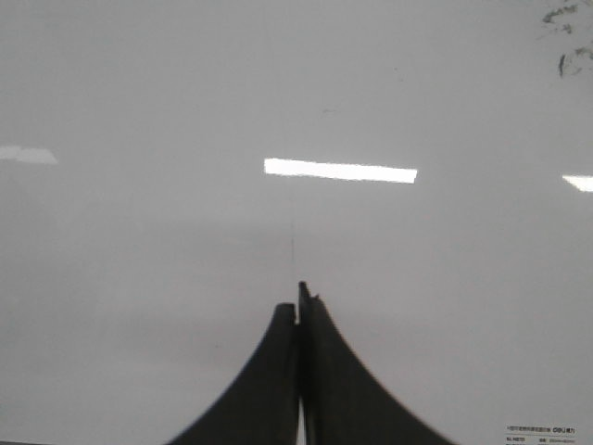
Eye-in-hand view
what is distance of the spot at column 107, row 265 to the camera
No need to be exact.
That's 13 inches.
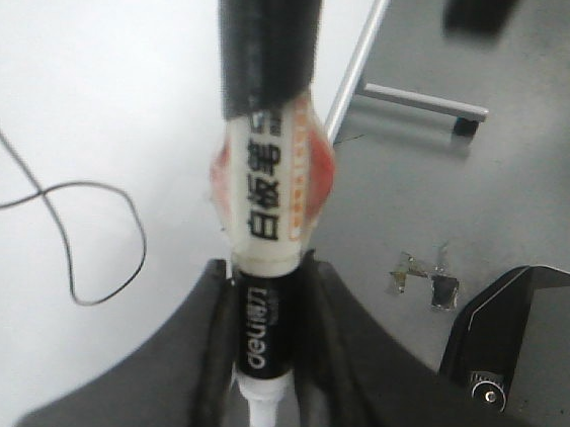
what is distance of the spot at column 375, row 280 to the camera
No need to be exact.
That's 44 inches.
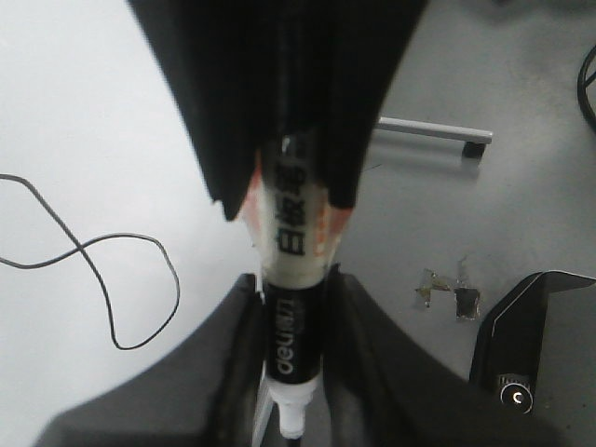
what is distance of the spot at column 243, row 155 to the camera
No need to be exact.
That's 3 inches.
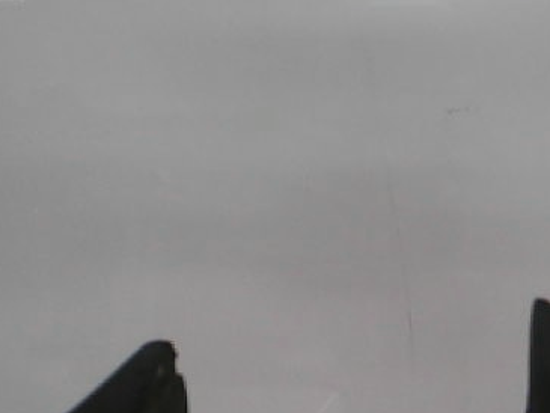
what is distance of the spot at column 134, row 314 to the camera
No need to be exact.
That's 14 inches.
